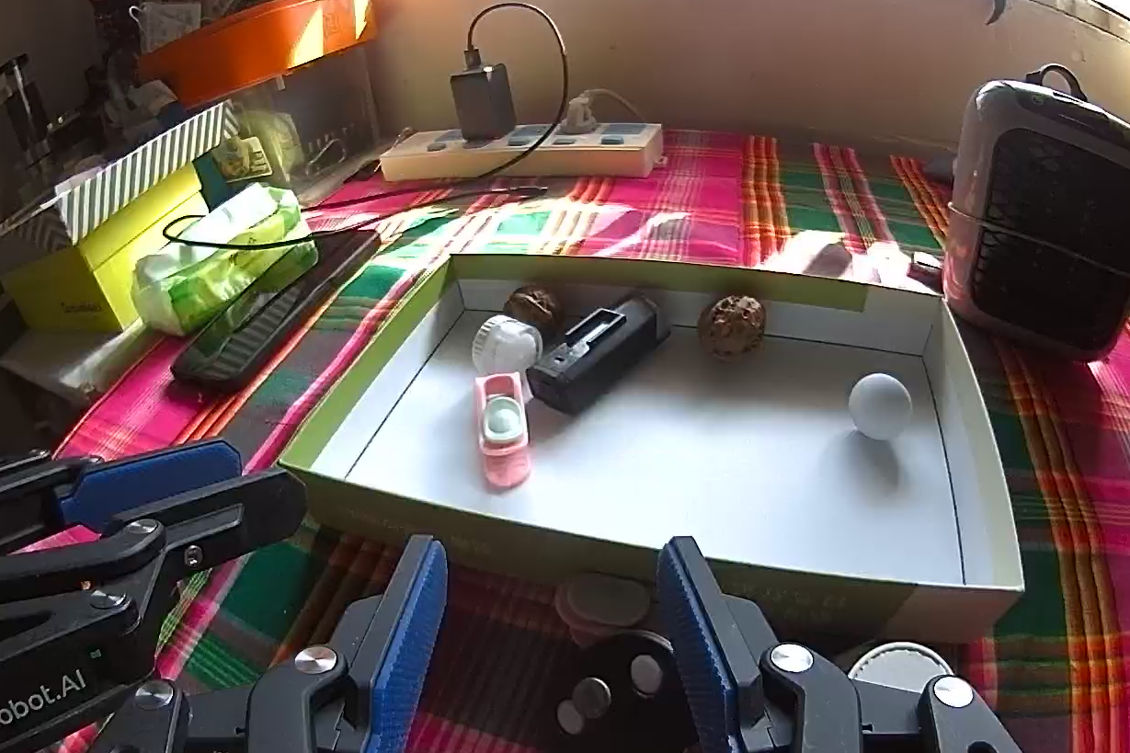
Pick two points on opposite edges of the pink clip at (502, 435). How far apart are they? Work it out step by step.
Real span ≈ 4.6 cm
Edge pixels: (497, 373), (507, 488)
Span in the image = sqrt((507 - 497)^2 + (488 - 373)^2) = 115 px
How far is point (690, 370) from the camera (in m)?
0.24
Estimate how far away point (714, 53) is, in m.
0.46
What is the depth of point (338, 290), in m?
0.34
